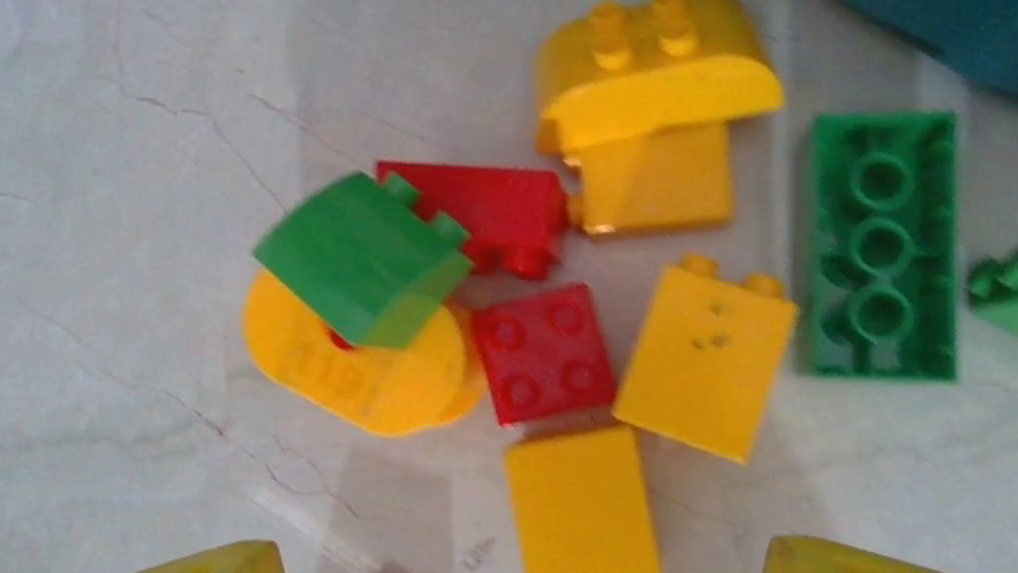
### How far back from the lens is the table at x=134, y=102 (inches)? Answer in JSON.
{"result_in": 9.1}

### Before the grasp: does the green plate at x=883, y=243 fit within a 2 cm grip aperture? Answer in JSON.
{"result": false}

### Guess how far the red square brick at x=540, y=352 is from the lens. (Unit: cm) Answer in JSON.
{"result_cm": 17.9}

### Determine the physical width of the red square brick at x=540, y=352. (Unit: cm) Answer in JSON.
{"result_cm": 3.1}

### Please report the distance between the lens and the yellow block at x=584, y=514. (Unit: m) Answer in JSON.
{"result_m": 0.162}

